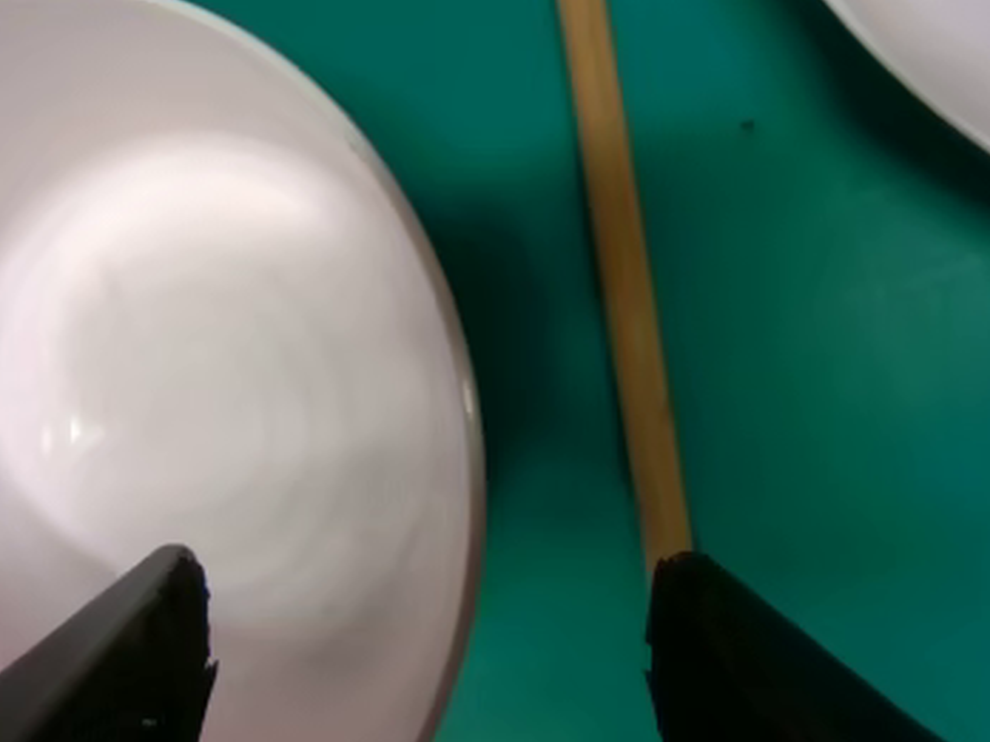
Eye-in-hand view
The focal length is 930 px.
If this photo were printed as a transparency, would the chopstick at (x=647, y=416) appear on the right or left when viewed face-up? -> right
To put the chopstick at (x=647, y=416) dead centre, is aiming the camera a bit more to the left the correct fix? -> no
